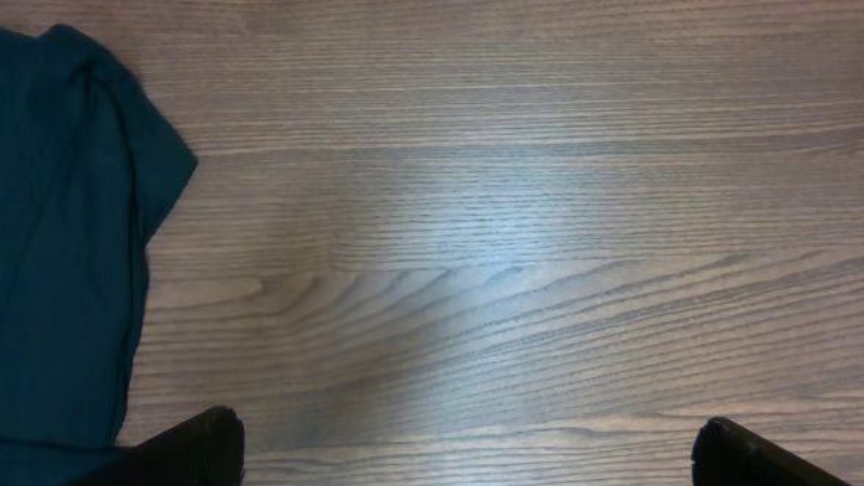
How far is the dark cloth at pixel (96, 156) laterally from where the fingertips are?
Answer:
23.7 cm left
how far forward along the tool axis is the dark cloth at pixel (96, 156) relative to the finger tips
Answer:
22.6 cm
